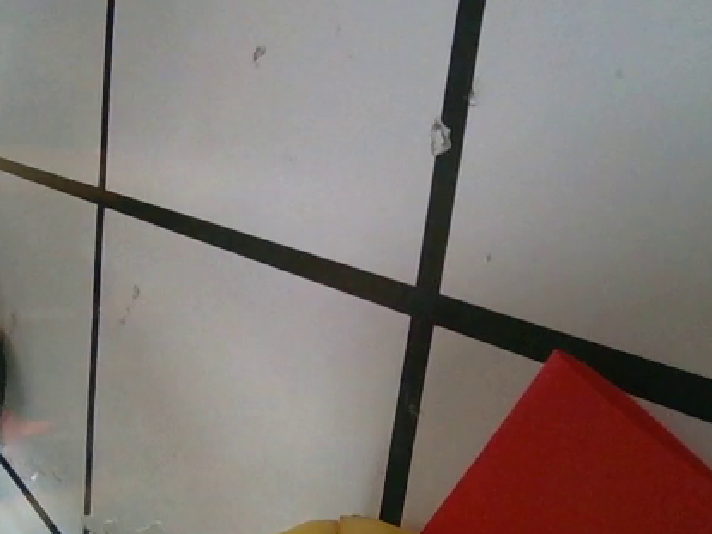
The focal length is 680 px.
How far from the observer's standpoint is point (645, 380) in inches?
2.65

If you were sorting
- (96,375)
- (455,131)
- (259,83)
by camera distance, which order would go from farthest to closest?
1. (96,375)
2. (259,83)
3. (455,131)

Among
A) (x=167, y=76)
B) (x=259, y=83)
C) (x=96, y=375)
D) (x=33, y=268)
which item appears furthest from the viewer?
(x=33, y=268)

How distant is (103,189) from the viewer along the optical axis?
0.16 metres

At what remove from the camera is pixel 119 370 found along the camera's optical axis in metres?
0.15

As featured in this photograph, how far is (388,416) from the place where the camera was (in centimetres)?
9.3

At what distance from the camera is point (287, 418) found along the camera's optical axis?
0.356ft

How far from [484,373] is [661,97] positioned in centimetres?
3.5

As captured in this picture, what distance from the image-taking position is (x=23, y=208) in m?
0.20

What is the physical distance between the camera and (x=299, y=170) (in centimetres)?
10.5

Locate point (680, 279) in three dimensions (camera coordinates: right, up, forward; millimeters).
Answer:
(30, -1, 65)

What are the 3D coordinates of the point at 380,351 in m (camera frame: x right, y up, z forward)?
(0.003, -0.012, 0.093)

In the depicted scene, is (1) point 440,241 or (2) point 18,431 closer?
(1) point 440,241

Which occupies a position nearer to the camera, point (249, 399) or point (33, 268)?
point (249, 399)

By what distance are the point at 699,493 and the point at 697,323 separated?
1.6 centimetres

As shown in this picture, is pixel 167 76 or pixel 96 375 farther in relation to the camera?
pixel 96 375

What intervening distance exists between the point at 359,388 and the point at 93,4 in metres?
0.12

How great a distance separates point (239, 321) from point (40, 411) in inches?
4.32

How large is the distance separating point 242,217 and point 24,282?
0.12 m

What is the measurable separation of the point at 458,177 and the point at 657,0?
0.03 metres

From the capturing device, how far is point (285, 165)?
0.11 metres

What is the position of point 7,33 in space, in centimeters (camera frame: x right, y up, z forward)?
(-10.4, 7.0, 20.1)

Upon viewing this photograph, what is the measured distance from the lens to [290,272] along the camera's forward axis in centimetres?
10.7
